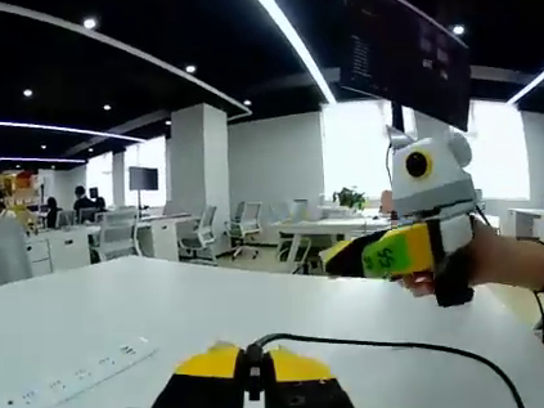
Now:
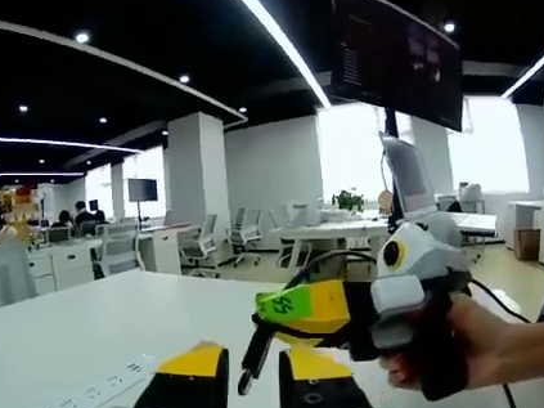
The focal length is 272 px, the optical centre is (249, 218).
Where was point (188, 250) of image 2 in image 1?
[186, 240]
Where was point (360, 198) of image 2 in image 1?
[361, 196]
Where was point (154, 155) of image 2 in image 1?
[157, 144]
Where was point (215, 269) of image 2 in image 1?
[213, 261]
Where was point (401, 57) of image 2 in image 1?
[411, 53]
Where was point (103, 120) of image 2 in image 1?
[107, 107]
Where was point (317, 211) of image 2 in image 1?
[317, 207]
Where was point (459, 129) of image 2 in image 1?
[466, 130]
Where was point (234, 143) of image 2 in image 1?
[237, 136]
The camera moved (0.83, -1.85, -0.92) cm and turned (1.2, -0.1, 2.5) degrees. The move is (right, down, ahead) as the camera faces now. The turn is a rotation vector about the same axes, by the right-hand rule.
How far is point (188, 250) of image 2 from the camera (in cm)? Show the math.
Same point in image 1: (186, 240)
Lens distortion: small
With the camera's turn undone = (186, 240) rotated by (-1.2, 0.1, -2.5) degrees = (188, 248)
Disparity in y = 248 - 250 = -2 px, too small to triangulate
Estimated depth ≈ 349.7 cm
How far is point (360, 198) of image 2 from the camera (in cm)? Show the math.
Same point in image 1: (361, 196)
Lens distortion: too large to triangulate
Estimated depth ≈ 290.6 cm
